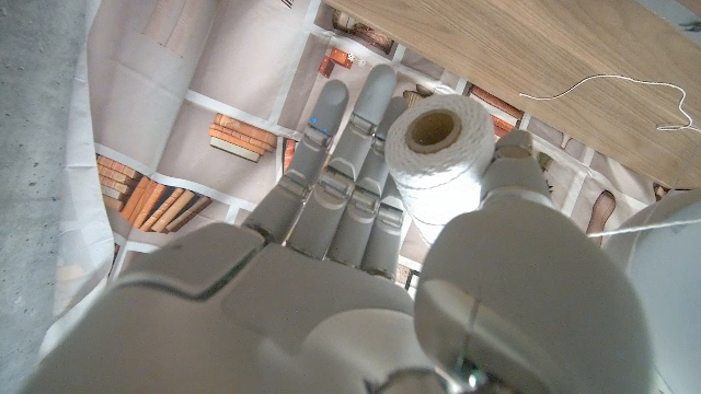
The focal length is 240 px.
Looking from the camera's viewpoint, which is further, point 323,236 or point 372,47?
point 372,47

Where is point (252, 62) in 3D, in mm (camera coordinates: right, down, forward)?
(-198, -255, 471)

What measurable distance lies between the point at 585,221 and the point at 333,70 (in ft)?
2.221

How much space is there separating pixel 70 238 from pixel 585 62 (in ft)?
2.893

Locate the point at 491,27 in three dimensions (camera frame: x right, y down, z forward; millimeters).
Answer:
(208, -251, 372)

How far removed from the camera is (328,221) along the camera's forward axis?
105mm

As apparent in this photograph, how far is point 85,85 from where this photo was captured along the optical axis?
39.8 centimetres

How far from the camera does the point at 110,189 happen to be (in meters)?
0.468

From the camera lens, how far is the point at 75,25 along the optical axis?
0.408 m

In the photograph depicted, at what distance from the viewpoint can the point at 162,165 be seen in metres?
0.470

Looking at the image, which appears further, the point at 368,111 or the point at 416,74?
the point at 416,74

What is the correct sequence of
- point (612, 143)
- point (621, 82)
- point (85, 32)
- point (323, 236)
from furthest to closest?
point (612, 143)
point (85, 32)
point (621, 82)
point (323, 236)

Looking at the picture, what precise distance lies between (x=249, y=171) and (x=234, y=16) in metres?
0.263

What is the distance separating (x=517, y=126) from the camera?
548 millimetres

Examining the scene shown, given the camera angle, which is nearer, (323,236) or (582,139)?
(323,236)

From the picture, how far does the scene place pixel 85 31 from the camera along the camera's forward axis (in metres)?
0.417

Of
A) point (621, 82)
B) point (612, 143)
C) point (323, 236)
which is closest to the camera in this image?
point (323, 236)

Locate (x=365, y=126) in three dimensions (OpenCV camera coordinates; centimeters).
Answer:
(0.5, -3.6, 11.8)

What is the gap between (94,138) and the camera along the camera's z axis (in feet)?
1.471

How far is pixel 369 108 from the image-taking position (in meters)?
0.118

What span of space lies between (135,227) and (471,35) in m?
0.694

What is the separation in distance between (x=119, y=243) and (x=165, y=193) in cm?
12.8

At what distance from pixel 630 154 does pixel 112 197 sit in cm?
109.1
